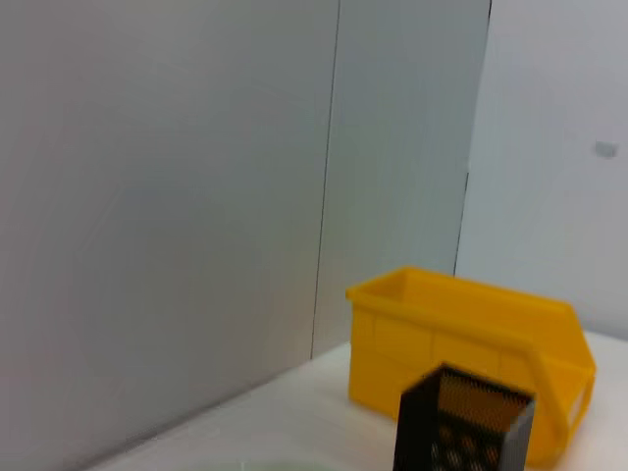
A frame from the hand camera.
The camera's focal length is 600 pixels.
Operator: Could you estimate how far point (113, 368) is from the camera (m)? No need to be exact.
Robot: I'd say 0.50 m.
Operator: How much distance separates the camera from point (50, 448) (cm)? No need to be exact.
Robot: Looks like 47 cm.
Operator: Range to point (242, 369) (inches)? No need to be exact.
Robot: 25 in or so.
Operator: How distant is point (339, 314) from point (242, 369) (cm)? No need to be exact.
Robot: My estimate is 18 cm.
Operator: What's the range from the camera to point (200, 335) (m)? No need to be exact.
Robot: 0.57 m, roughly.
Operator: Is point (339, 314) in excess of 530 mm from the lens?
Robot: yes
